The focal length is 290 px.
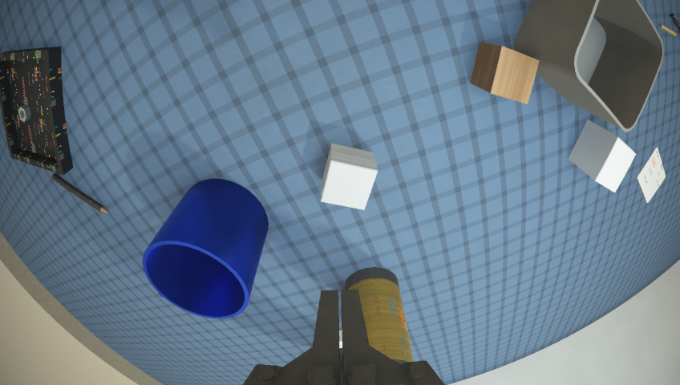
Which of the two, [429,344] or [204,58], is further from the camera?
[429,344]

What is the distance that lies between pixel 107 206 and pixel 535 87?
426mm

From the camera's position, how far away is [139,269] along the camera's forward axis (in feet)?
0.960

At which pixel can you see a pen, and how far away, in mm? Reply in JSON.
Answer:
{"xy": [78, 193], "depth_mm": 226}

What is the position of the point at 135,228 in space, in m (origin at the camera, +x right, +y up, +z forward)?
(-0.223, -0.040, 0.258)

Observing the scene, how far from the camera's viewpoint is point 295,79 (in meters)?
0.188

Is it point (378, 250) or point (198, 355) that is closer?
point (378, 250)

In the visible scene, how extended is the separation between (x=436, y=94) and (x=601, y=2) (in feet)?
0.536

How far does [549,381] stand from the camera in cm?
38.9

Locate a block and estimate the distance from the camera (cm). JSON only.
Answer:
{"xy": [348, 176], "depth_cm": 19.3}

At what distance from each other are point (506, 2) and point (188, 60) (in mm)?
236

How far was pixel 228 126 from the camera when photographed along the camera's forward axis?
20.4cm

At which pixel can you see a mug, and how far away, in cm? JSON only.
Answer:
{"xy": [216, 233], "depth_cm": 17.9}

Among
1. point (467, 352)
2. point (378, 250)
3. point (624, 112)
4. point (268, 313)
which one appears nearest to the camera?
point (624, 112)

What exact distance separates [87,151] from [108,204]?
0.210 ft

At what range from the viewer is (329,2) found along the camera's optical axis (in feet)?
0.525

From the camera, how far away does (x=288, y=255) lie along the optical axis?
0.274 metres

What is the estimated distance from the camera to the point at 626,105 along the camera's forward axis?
135 mm

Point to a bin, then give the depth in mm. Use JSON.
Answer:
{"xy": [598, 54], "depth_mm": 161}

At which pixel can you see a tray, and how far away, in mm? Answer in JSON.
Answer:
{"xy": [38, 124], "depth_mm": 183}

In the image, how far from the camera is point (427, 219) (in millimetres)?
252

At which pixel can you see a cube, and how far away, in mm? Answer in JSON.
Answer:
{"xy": [504, 72], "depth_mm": 152}

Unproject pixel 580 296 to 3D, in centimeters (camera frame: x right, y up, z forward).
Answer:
(41.4, -17.9, 35.3)
